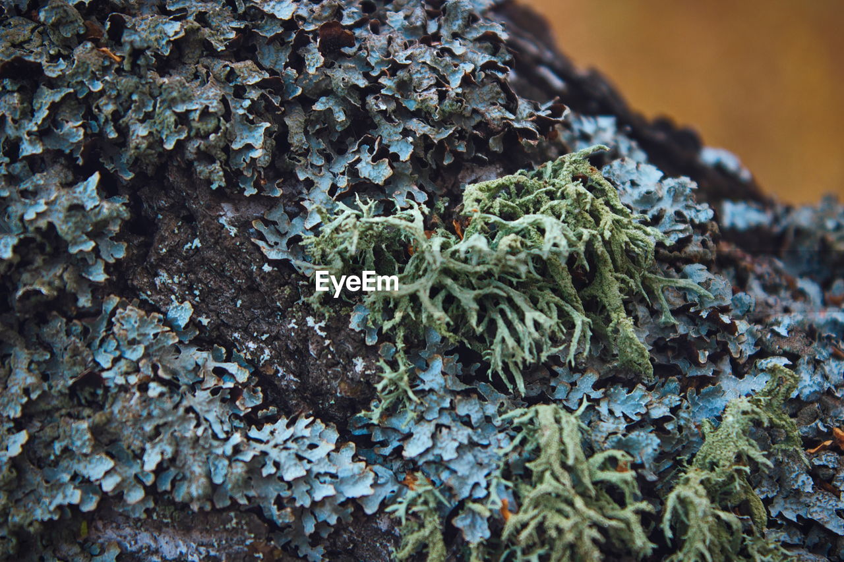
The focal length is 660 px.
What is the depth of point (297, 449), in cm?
8.9
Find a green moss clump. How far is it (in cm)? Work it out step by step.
Location: (510, 267)
Opposite edges: (310, 257), (702, 291)
Apparent size = √((702 − 310)² + (291 − 257)²) = 393 px
True size ≈ 5.5 cm
Depth = focal length × true size ÷ apparent size = 660 × 5.5 ÷ 393 = 9.2 cm
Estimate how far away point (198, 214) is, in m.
0.098
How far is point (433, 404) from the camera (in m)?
0.090
